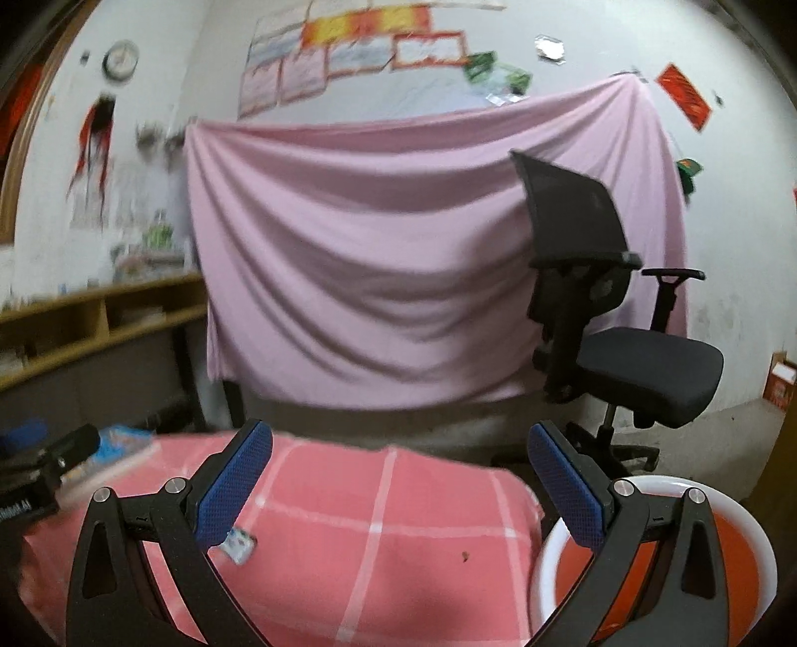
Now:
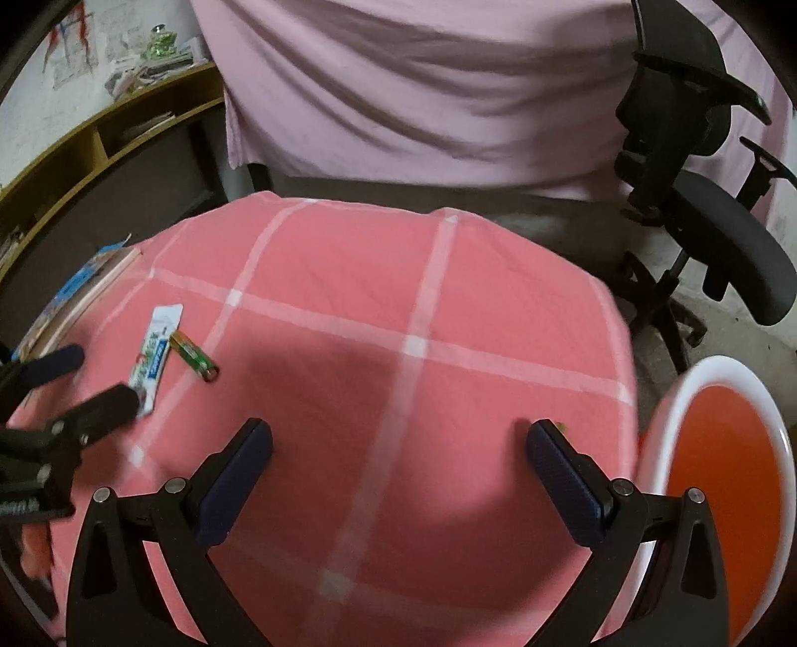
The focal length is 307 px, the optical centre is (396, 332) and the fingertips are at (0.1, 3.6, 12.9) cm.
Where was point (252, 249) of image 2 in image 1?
[266, 473]
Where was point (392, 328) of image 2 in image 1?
[361, 519]
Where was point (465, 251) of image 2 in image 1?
[402, 473]
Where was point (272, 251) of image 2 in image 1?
[281, 477]
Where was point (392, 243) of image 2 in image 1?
[357, 473]
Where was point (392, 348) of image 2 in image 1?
[362, 529]
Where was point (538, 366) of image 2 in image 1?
[452, 528]
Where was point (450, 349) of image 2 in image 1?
[396, 526]
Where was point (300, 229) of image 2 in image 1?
[297, 464]
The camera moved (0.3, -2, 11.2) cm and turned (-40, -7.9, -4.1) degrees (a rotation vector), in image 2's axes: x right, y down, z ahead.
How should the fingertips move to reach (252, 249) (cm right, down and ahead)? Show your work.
Match in image 1: (266, 473)
Lens distortion: too large to triangulate
Estimated depth ≈ 16.9 cm
Right of the camera ≈ -8.9 cm
Down from the camera ≈ -5.1 cm
From the fingertips = (right, down, depth) - fingertips = (-8.9, -5.1, 16.9) - (0.1, 3.6, 12.9) = (-9.0, -8.7, 4.0) cm
Would the fingertips close on that exact spot? no
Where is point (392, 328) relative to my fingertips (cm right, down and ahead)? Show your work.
Match in image 1: (361, 519)
Lens distortion: too large to triangulate
Estimated depth ≈ 13.5 cm
Right of the camera = (x - centre x) × depth / focal length = (392 - 396) × 13.5 / 307 = -0.2 cm
Down from the camera = (y - centre y) × depth / focal length = (328 - 332) × 13.5 / 307 = -0.2 cm
From the fingertips = (right, down, depth) - fingertips = (-0.2, -0.2, 13.5) - (0.1, 3.6, 12.9) = (-0.3, -3.8, 0.6) cm
Would the fingertips close on that exact spot? no
